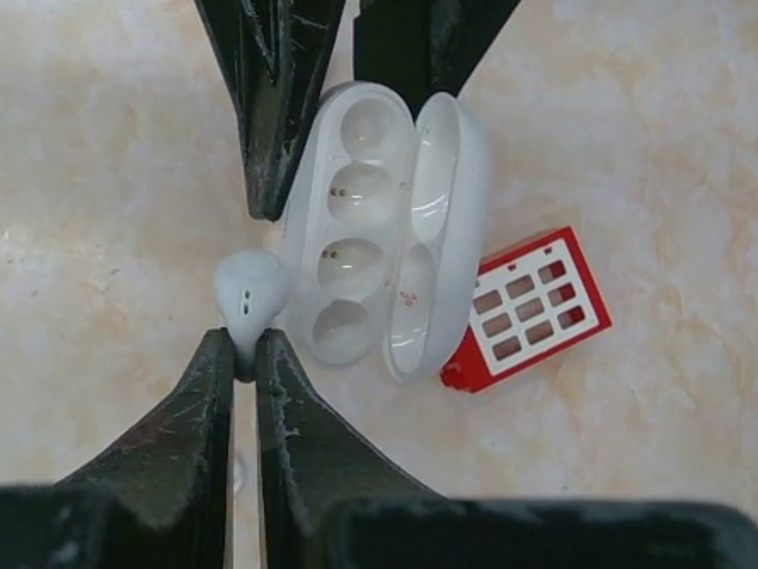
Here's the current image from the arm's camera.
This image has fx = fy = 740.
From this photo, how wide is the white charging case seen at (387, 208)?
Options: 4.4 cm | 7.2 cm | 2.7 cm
4.4 cm

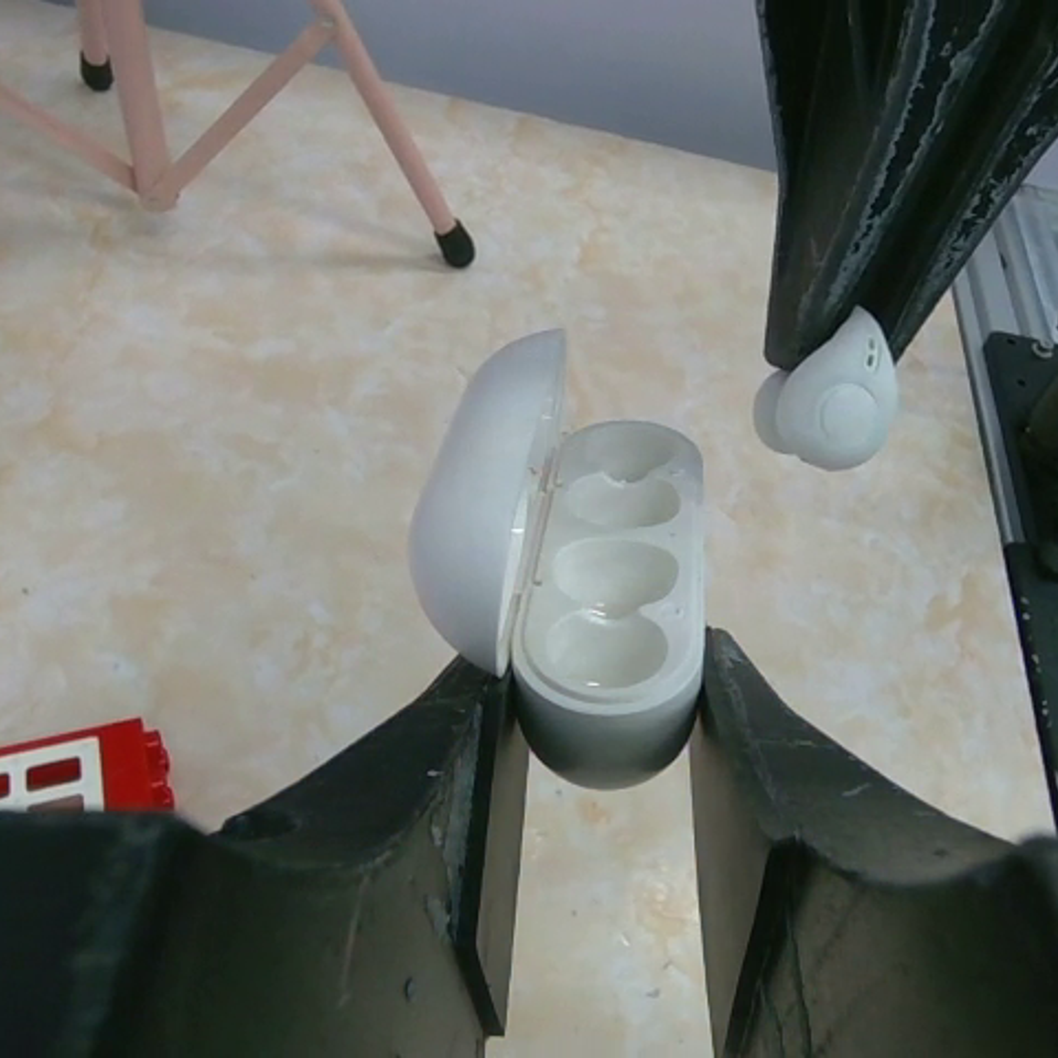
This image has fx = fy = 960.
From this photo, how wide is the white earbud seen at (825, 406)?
1.9 cm

